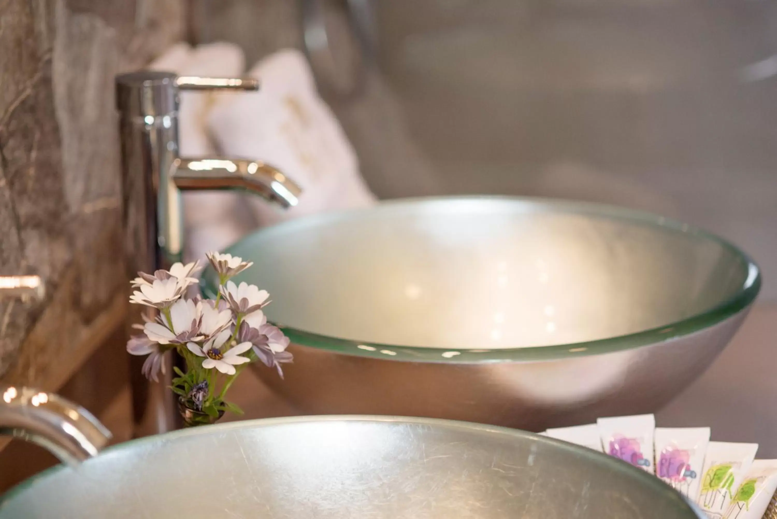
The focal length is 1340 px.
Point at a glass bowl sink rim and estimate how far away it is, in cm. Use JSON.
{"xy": [527, 351], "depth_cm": 91.5}
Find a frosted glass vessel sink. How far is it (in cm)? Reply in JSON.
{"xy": [496, 310], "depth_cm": 124.3}
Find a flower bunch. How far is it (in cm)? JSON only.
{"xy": [206, 331], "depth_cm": 84.2}
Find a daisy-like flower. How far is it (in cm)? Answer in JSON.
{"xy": [173, 272], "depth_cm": 85.6}
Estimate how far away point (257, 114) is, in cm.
131.6
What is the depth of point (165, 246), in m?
1.048
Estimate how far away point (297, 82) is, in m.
1.469
